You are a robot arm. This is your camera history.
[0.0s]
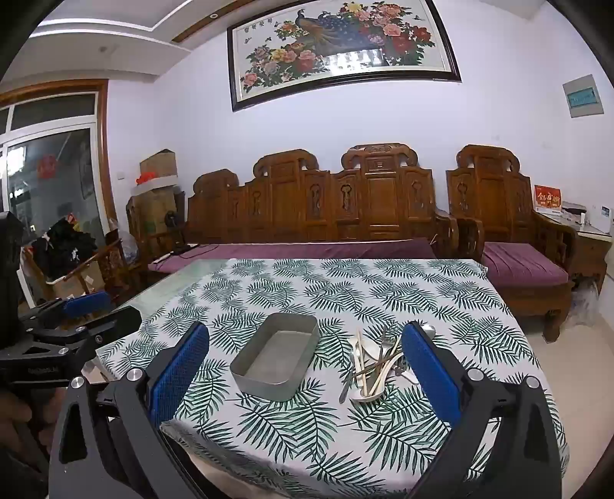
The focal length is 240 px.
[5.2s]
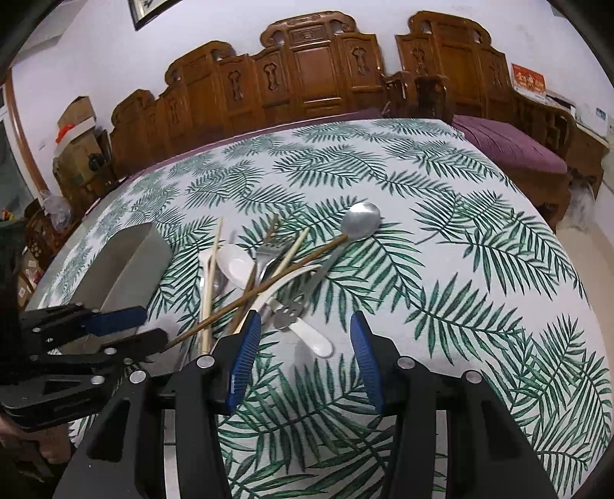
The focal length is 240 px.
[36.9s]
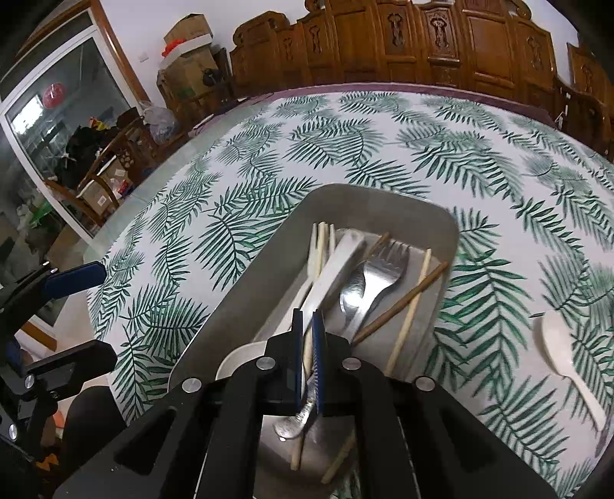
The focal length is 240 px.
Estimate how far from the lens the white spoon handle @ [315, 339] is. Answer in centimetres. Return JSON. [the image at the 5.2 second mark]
{"estimate_cm": 17}
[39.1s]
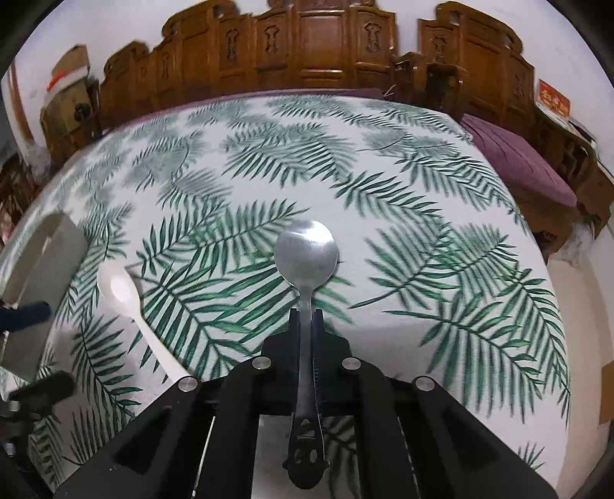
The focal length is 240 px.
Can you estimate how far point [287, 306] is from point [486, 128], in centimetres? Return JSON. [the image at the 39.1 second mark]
{"estimate_cm": 104}
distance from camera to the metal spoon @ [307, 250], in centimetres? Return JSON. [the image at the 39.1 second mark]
{"estimate_cm": 17}
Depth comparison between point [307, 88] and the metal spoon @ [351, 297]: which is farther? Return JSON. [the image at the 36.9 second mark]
{"estimate": "point [307, 88]"}
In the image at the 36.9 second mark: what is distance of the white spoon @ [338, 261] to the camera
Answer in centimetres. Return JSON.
{"estimate_cm": 18}
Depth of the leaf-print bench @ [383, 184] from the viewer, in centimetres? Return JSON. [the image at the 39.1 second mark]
{"estimate_cm": 23}
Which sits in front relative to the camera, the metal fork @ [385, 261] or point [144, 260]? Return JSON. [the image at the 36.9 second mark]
{"estimate": "metal fork @ [385, 261]"}
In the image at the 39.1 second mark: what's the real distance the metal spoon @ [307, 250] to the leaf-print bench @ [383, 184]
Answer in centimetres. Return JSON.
{"estimate_cm": 12}
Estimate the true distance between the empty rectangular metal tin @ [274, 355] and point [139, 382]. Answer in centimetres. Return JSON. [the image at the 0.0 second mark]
{"estimate_cm": 45}
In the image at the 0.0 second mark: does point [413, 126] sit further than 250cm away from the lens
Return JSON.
{"estimate": false}
